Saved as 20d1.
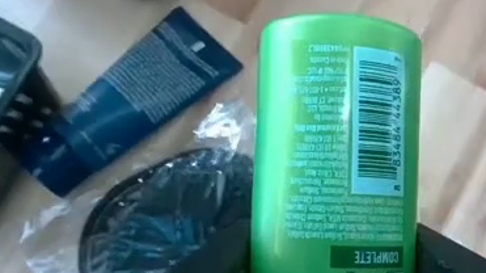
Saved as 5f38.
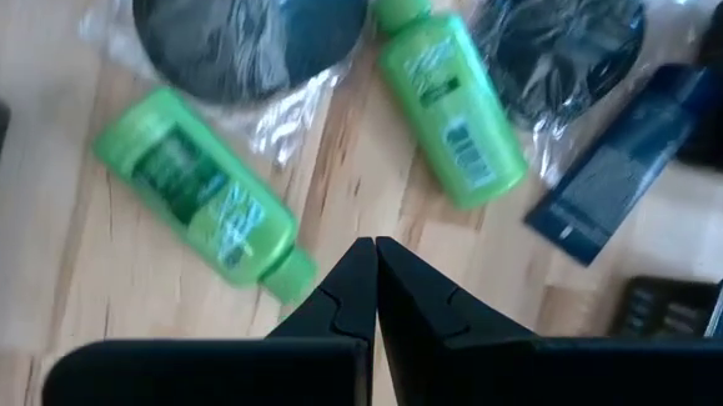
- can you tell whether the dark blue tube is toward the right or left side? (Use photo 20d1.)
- left
